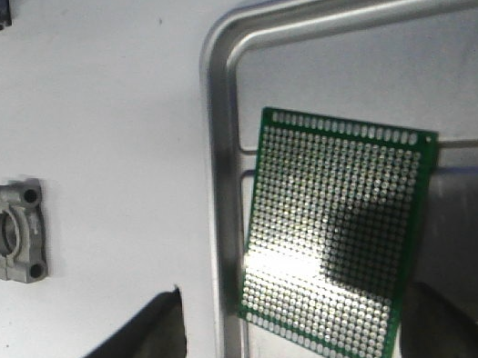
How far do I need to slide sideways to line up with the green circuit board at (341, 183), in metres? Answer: 0.015 m right
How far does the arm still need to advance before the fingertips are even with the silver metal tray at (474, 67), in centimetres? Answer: roughly 2.7 cm
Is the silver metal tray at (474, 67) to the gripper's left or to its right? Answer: right
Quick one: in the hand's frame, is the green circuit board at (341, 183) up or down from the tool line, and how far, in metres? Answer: 0.025 m up
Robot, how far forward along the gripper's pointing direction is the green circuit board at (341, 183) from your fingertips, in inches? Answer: roughly 1.5 in
